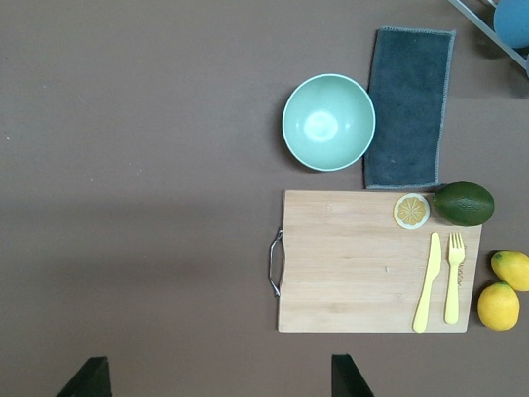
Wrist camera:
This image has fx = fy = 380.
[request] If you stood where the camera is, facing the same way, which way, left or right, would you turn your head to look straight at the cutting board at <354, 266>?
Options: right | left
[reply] right
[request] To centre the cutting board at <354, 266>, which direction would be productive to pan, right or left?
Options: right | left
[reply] right
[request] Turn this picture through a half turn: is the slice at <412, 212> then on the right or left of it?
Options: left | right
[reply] left
